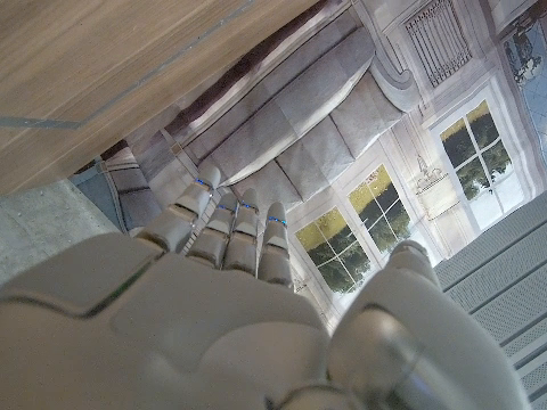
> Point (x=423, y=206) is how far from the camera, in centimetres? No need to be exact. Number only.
82
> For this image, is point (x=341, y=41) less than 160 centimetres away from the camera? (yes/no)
Yes
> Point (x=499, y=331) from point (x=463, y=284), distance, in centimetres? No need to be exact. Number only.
32
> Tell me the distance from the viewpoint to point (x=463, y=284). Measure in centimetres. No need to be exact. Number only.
151
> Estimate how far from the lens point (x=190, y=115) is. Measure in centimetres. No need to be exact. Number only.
68
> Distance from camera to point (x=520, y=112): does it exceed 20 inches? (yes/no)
Yes
